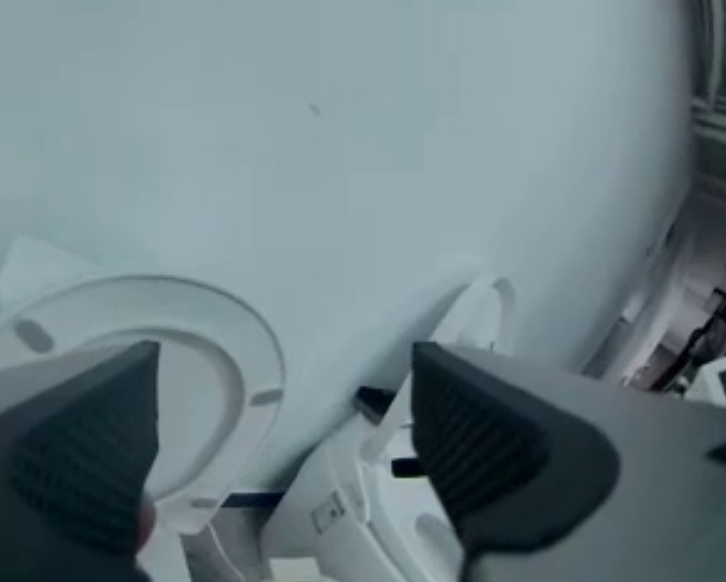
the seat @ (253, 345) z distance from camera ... 425 mm
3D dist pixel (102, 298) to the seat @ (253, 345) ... 177 mm
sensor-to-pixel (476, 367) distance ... 86 mm
